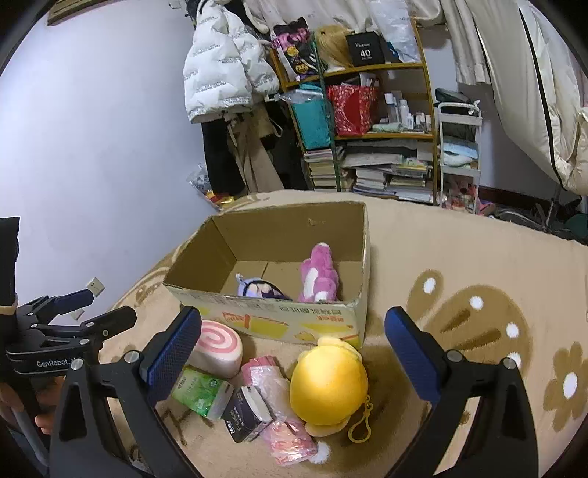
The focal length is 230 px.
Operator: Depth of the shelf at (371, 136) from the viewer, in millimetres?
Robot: about 910 mm
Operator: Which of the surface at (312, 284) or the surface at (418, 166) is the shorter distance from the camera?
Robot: the surface at (312, 284)
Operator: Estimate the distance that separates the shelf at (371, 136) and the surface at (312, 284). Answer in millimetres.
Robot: about 901 mm
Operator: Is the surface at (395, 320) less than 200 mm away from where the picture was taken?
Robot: yes
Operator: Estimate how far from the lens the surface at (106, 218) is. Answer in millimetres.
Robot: about 901 mm
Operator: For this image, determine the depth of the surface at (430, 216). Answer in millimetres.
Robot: about 386 mm
